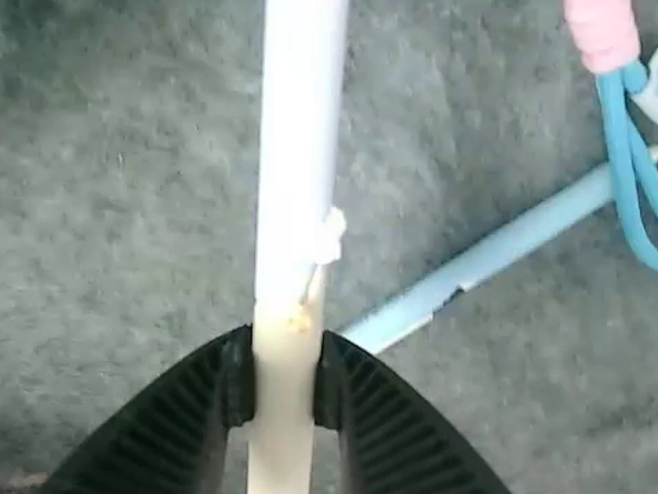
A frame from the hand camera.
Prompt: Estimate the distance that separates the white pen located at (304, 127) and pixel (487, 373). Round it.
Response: 0.15 m

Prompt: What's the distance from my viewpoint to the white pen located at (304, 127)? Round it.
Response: 0.10 m

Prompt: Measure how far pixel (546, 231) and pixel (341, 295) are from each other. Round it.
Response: 0.07 m

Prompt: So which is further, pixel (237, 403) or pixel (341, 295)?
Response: Pixel (341, 295)

